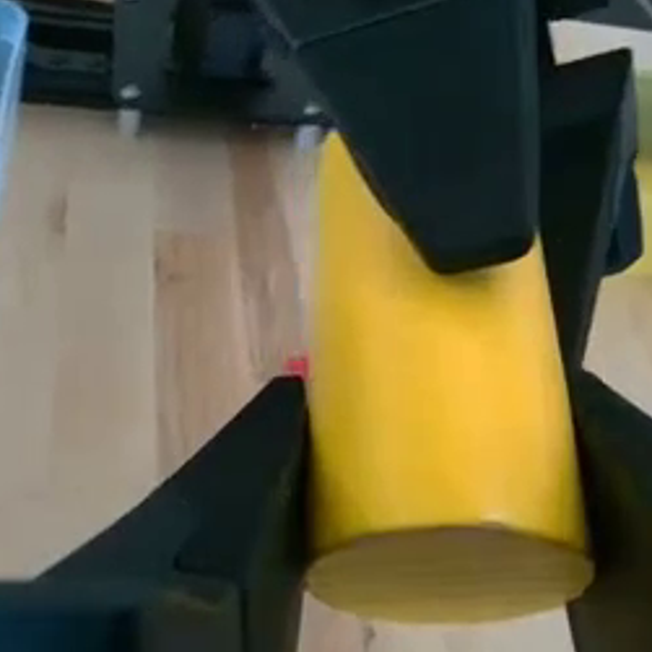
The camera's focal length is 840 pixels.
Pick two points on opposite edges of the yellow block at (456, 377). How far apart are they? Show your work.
True size ≈ 2.8 cm
Edges: (310, 377), (562, 377)
Apparent size = 562 - 310 = 252 px
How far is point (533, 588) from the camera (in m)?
0.09
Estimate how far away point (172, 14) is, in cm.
53.3
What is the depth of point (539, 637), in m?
0.34
